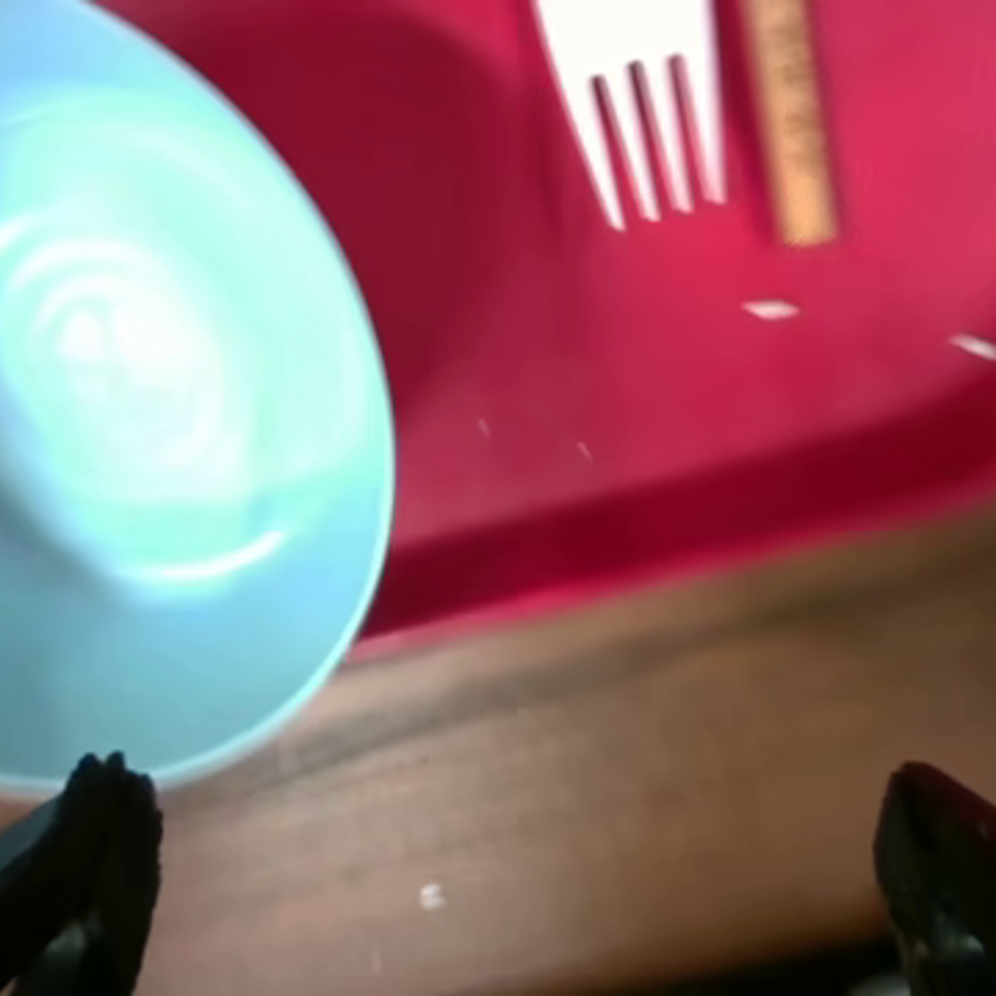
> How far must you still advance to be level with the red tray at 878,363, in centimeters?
Still 7.9 centimeters.
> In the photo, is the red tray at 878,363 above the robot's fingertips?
Yes.
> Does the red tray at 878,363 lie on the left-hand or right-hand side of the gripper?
Looks like right.
